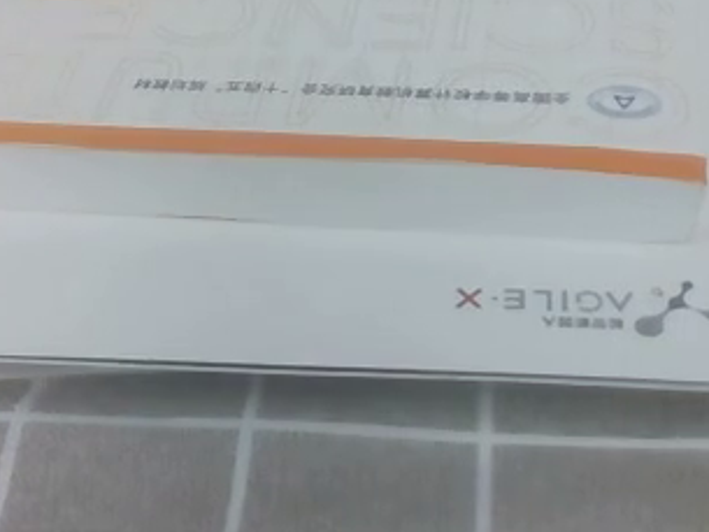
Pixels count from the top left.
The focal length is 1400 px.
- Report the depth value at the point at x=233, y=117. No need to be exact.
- 28 cm
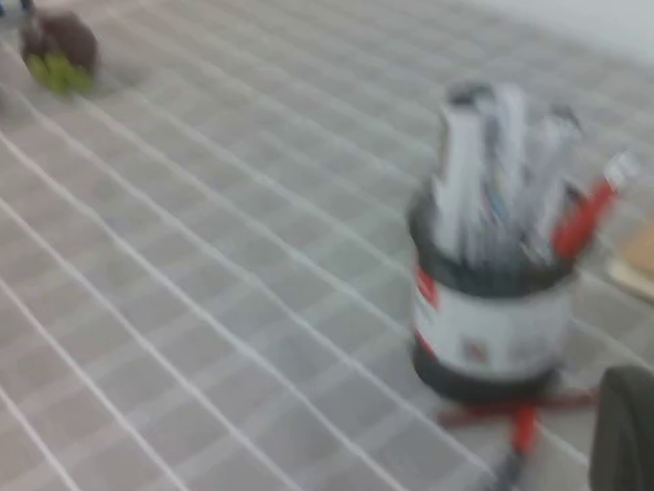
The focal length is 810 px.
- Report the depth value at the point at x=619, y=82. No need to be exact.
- 66 cm
